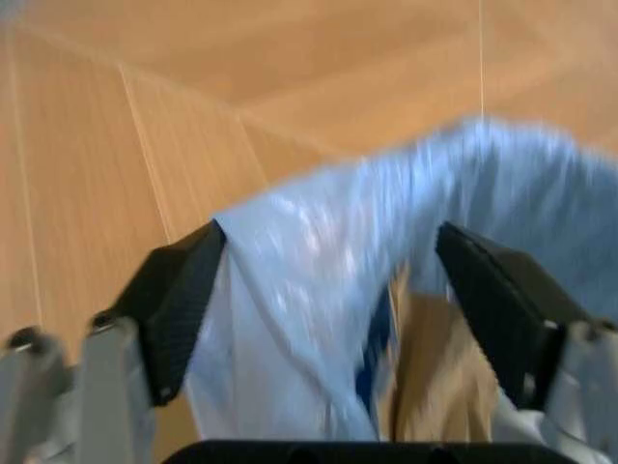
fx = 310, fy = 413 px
real distance the point at x=229, y=159 to the point at x=68, y=333 ... 26.5 cm
real distance the point at x=495, y=97 to the point at x=100, y=210 ... 72.2 cm
real distance the point at x=358, y=129 to the point at x=442, y=26 ... 35.1 cm
the point at x=495, y=97 camera depth ... 63.1 cm
less depth (the point at x=442, y=26 vs the point at x=229, y=159) ... the point at x=229, y=159
sensor-to-point at x=68, y=333 distance ... 35.9 cm
range to the point at x=322, y=138 ... 52.5 cm
the point at x=100, y=210 depth ... 42.6 cm
